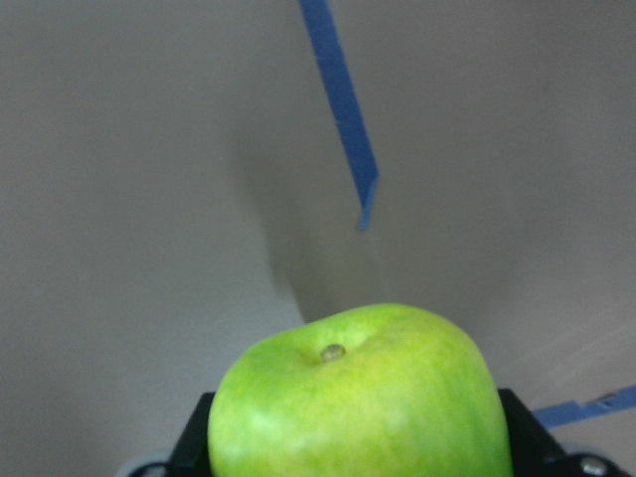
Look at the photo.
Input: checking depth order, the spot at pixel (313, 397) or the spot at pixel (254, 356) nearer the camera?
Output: the spot at pixel (313, 397)
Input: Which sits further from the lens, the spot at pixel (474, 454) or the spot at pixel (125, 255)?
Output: the spot at pixel (125, 255)
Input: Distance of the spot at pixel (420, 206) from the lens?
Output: 17.5 centimetres
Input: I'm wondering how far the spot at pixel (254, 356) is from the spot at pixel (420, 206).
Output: 8.2 centimetres
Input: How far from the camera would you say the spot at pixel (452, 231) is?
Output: 17.6 centimetres
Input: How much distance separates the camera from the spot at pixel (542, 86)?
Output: 16.2 centimetres
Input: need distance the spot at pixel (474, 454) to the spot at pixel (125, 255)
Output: 14.9 centimetres
